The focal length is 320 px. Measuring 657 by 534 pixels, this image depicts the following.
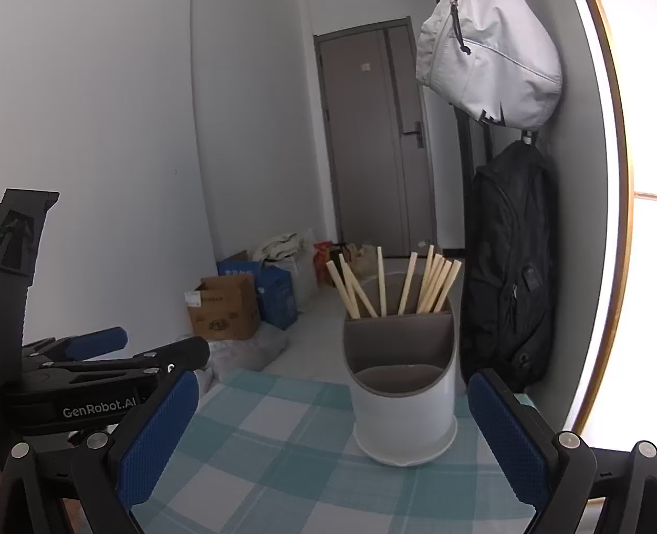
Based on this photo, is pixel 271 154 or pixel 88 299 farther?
pixel 271 154

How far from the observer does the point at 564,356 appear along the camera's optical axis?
378mm

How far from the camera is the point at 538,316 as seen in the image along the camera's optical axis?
1.427 ft

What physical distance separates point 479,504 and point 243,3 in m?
2.44

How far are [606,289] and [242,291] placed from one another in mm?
1158

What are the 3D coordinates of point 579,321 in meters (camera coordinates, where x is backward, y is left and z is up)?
(-0.332, -0.332, -0.071)

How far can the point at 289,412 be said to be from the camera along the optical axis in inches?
15.34

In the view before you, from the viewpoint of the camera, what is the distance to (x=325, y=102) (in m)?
2.48

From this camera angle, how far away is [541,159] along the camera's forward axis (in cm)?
41.6

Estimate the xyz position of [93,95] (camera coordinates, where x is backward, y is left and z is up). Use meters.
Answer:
(-0.815, 0.848, 0.624)

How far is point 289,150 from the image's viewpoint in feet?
7.13

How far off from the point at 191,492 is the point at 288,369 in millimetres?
990

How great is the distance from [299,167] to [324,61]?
103.9cm

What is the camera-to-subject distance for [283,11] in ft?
6.46

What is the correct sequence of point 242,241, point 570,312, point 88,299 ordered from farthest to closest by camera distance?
point 242,241 > point 88,299 > point 570,312

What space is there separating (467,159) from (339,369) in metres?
0.88

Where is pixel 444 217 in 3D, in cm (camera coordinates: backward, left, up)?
(-239.8, -89.9, 39.3)

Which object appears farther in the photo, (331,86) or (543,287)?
(331,86)

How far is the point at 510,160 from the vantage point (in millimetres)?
454

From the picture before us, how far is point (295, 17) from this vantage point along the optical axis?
6.998 feet

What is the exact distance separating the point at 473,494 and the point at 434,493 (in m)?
0.04

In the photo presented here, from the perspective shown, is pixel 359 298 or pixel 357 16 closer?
pixel 359 298

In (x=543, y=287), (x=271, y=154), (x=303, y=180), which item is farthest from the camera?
(x=303, y=180)
